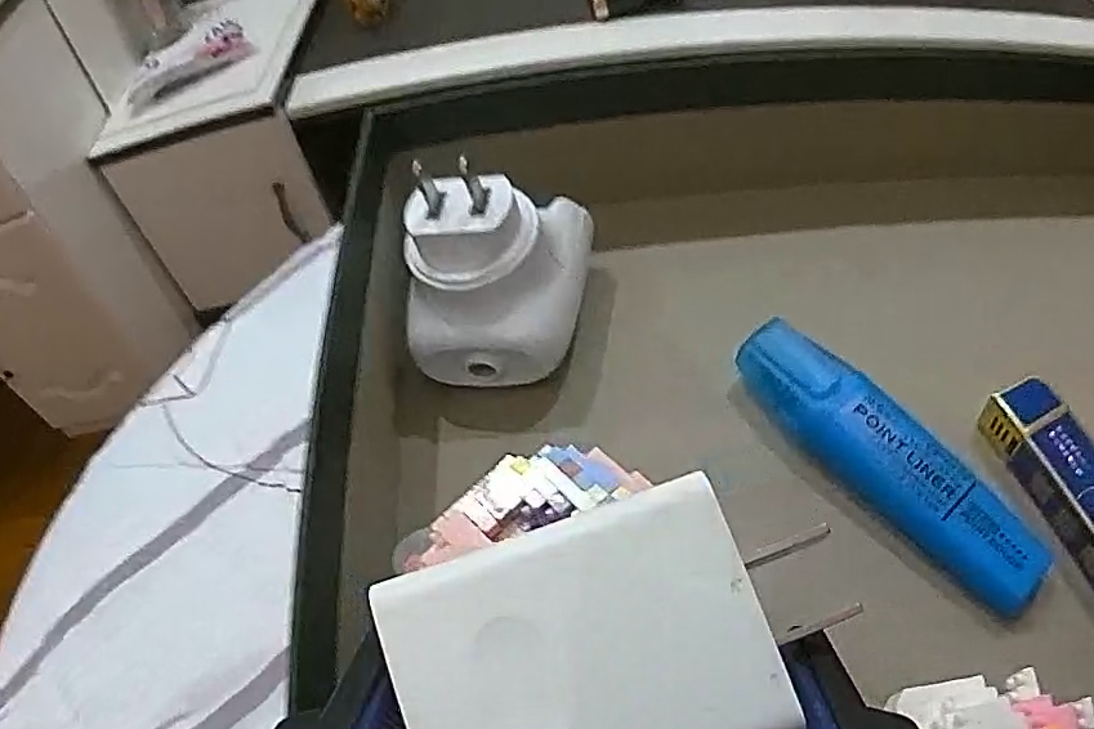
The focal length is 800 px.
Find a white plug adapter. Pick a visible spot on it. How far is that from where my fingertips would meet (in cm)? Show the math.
Where the fingertips would meet: at (586, 644), depth: about 13.1 cm
White plug adapter: at (486, 287), depth: about 20.3 cm
Forward = object depth - fingertip depth = 20.3 - 13.1 = 7.2 cm
Right of the fingertips: about -2.6 cm
Down from the fingertips: about -7.4 cm
Total distance = sqrt(forward^2 + right^2 + down^2) = sqrt(7.2^2 + (-2.6)^2 + (-7.4)^2) = 10.6 cm
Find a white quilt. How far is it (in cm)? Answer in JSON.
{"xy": [130, 622], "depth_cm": 20.8}
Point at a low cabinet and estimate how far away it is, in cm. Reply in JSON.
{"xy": [711, 17], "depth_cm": 88.1}
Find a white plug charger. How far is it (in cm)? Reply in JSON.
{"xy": [583, 661], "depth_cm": 9.5}
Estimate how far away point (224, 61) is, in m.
0.903
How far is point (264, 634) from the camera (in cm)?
20.3
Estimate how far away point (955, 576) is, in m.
0.184
